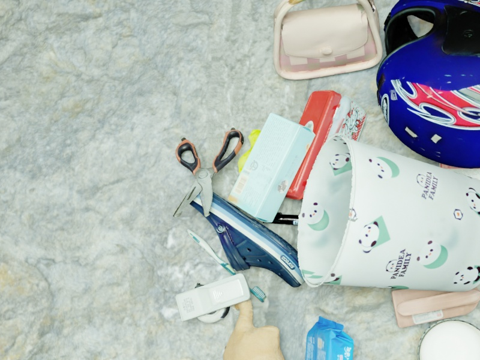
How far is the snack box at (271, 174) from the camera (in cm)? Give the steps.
Edge pixels: (293, 121), (247, 214)
True size ≈ 17.6 cm
Size in pixels = √((293 - 247)² + (214 - 121)²) = 104 px
Focal length ≈ 550 px
Depth = focal length × true size / size in pixels = 550 × 17.6 / 104 = 93.1 cm
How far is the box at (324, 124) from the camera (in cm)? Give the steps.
Edge pixels: (342, 94), (300, 199)
True size ≈ 20.1 cm
Size in pixels = √((342 - 300)² + (199 - 94)²) = 113 px
Depth = focal length × true size / size in pixels = 550 × 20.1 / 113 = 97.8 cm
